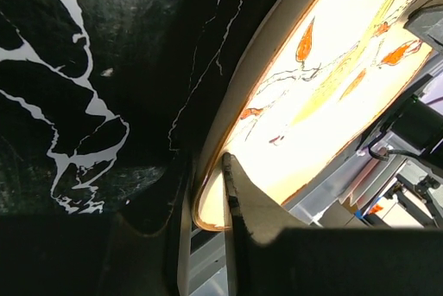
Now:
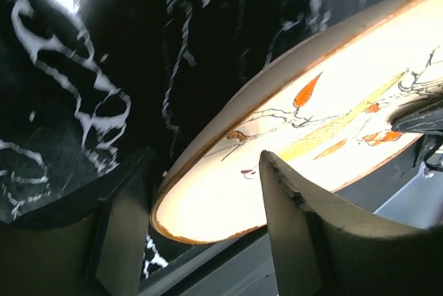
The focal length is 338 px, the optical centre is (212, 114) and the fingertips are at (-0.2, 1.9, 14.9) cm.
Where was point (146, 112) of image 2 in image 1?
[140, 141]
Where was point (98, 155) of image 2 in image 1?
[70, 199]
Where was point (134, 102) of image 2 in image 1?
[132, 130]
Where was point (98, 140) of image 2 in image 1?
[77, 180]
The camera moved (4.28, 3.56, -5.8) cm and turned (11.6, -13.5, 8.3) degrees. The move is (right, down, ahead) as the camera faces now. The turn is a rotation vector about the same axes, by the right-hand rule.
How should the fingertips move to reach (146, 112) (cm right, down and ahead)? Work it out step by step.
Same point in image 1: (140, 141)
Lens distortion: small
With the camera's turn undone = (140, 141) rotated by (-11.6, 13.5, -8.3) degrees = (229, 215)
Shift in y = 215 - 112 = 103 px
Pixels from centre = 215 - 114 = 101 px
Depth = (focal length * move down - pixels from centre * move ahead) / shift = (338 * 3.56 - 101 * (-5.8)) / 103 = (1203.28 - (-585.8)) / 103 = 1789.08 / 103 = 17.4 cm
Right of the camera = (x - centre x) * depth / focal length = (146 - 212) * 17.4 / 338 = -3.4 cm
Down from the camera = (y - centre y) * depth / focal length = (112 - 114) * 17.4 / 338 = -0.1 cm
Offset = (right, down, depth) - fingertips = (-3.4, -0.1, 17.4) - (-0.2, 1.9, 14.9) = (-3.2, -2.0, 2.5) cm
If I closed now, would that point be between the fingertips? no
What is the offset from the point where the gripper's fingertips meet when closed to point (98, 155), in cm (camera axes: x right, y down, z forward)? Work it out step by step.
Same point in image 1: (70, 199)
Lens distortion: small
With the camera's turn undone = (70, 199) rotated by (-11.6, 13.5, -8.3) degrees = (168, 283)
Shift in y = 283 - 155 = 128 px
Pixels from centre = 283 - 114 = 169 px
Depth = (focal length * move down - pixels from centre * move ahead) / shift = (338 * 3.56 - 169 * (-5.8)) / 128 = (1203.28 - (-980.2)) / 128 = 2183.48 / 128 = 17.1 cm
Right of the camera = (x - centre x) * depth / focal length = (98 - 212) * 17.1 / 338 = -5.8 cm
Down from the camera = (y - centre y) * depth / focal length = (155 - 114) * 17.1 / 338 = 2.1 cm
Offset = (right, down, depth) - fingertips = (-5.8, 2.1, 17.1) - (-0.2, 1.9, 14.9) = (-5.6, 0.2, 2.2) cm
If I closed now, would that point be between the fingertips? no
